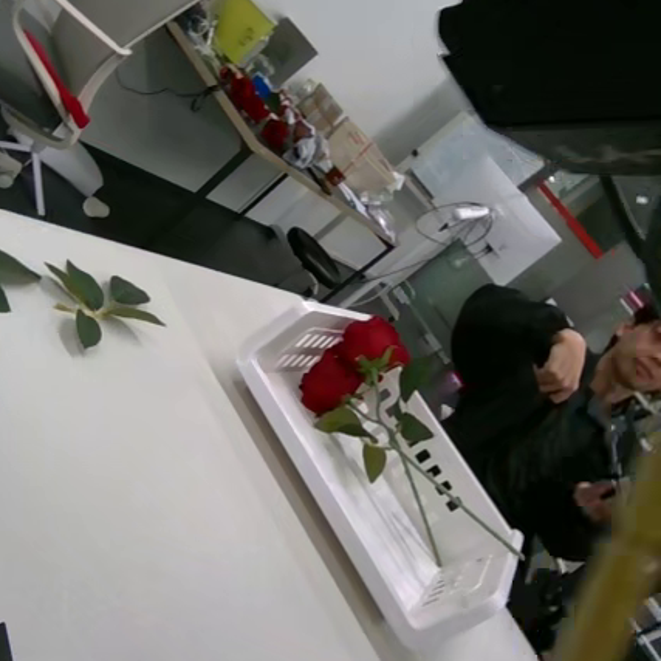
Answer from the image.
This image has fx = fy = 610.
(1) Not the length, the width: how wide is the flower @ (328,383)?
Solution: The flower @ (328,383) is approximately 2.9 in in width.
